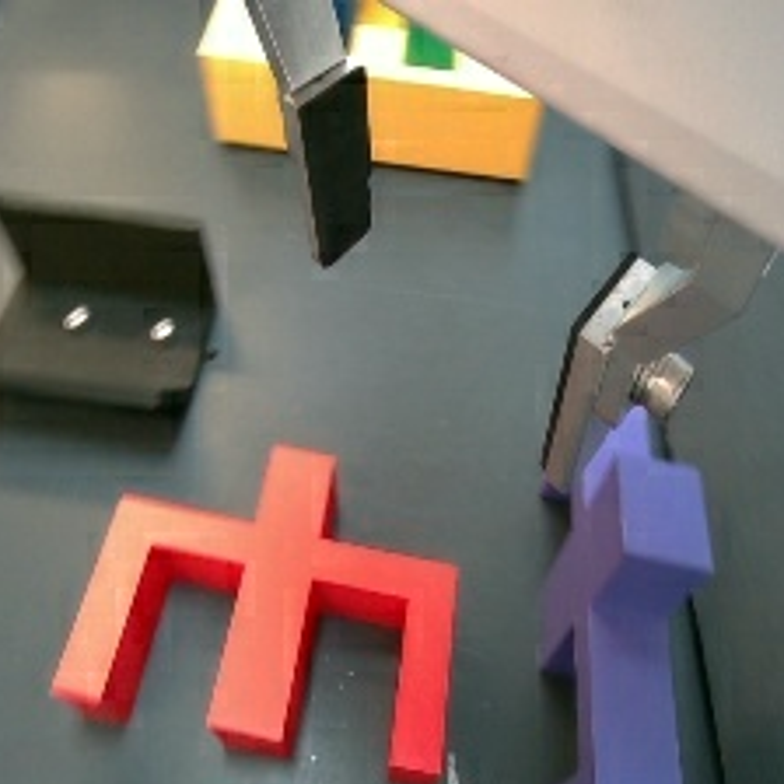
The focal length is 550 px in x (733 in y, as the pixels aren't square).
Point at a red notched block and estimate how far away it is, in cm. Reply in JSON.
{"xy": [285, 568], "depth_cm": 24.1}
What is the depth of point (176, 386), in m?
0.299
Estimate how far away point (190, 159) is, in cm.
39.7
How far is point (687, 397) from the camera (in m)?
0.313
